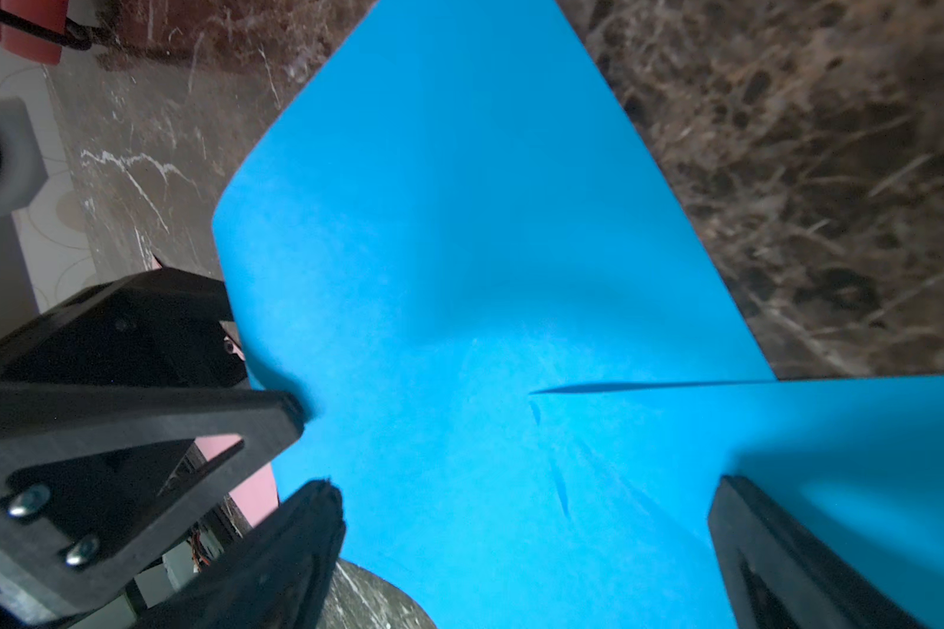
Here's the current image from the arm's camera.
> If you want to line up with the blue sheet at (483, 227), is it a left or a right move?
left
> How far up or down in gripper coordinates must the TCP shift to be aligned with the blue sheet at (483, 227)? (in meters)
up: 0.049m
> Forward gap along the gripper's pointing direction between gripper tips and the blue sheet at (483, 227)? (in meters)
0.041m
